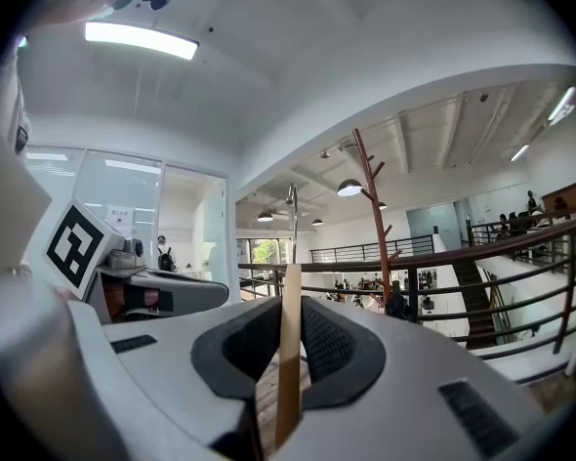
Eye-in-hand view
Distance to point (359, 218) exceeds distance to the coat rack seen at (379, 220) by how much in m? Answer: It's 5.36 metres farther away.
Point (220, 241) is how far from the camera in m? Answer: Maybe 2.22 metres.
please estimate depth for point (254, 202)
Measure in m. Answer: It's roughly 5.87 metres from the lens.
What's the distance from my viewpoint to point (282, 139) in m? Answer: Approximately 1.64 metres.
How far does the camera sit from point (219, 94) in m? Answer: Around 1.94 metres.
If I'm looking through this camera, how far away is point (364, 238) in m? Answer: Its depth is about 5.83 metres.
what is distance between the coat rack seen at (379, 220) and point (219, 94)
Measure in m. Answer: It's about 3.24 metres.
